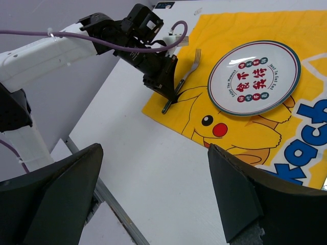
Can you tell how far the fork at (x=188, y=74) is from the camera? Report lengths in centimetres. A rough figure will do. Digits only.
59

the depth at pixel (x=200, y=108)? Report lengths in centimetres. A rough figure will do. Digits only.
52

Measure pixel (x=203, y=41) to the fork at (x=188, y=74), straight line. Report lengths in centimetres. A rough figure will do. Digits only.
12

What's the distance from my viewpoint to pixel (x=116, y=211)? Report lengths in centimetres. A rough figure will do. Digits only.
54

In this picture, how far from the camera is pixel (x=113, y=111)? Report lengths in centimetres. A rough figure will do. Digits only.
73

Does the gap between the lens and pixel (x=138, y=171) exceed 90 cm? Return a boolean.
False

